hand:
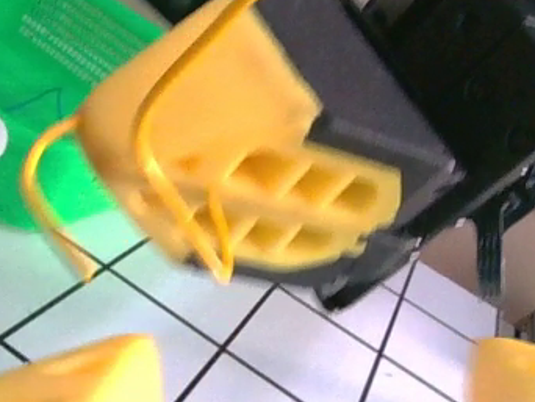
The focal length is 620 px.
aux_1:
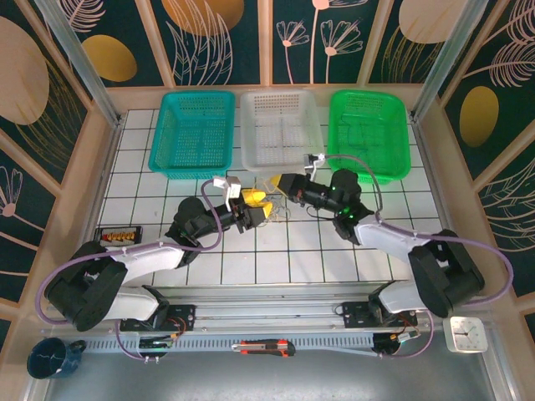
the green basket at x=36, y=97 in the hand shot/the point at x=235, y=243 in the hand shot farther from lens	The green basket at x=36, y=97 in the hand shot
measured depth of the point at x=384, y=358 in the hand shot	0.499 meters
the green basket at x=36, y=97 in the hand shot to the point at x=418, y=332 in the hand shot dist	0.414 meters
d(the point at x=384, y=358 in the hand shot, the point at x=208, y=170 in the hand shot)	0.424 meters
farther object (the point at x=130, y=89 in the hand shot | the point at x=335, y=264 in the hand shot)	The point at x=335, y=264 in the hand shot
